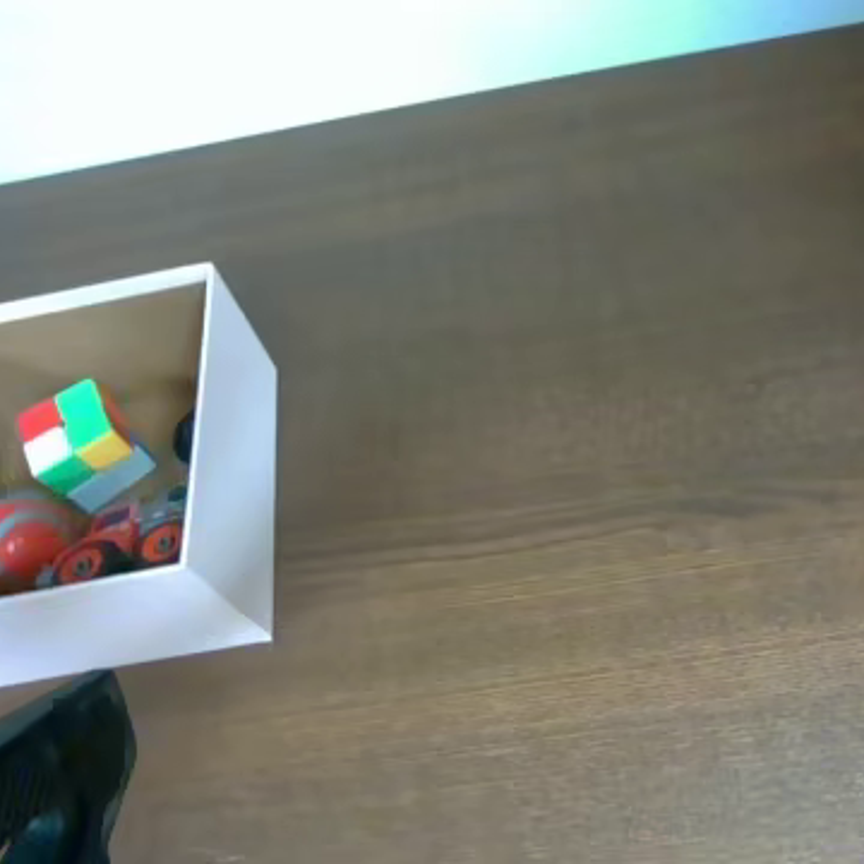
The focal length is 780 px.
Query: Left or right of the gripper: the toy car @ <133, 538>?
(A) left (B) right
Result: A
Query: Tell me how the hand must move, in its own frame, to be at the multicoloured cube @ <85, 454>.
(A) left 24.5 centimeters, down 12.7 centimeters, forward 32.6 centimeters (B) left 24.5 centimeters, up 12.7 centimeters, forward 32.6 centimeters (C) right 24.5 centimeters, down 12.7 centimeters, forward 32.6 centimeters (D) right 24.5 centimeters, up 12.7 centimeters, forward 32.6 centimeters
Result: A
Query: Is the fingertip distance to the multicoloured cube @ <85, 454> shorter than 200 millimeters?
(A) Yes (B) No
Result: B
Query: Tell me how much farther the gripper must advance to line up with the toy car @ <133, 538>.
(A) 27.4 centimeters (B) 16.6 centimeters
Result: A
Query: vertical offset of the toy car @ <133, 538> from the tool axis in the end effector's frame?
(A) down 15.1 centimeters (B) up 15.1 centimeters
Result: A
